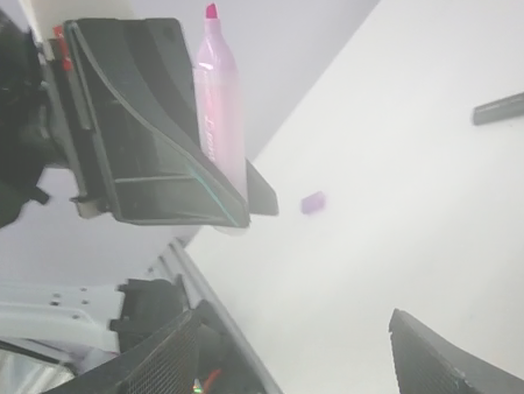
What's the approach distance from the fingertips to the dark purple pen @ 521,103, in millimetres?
332
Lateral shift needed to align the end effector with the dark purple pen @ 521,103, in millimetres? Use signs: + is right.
228
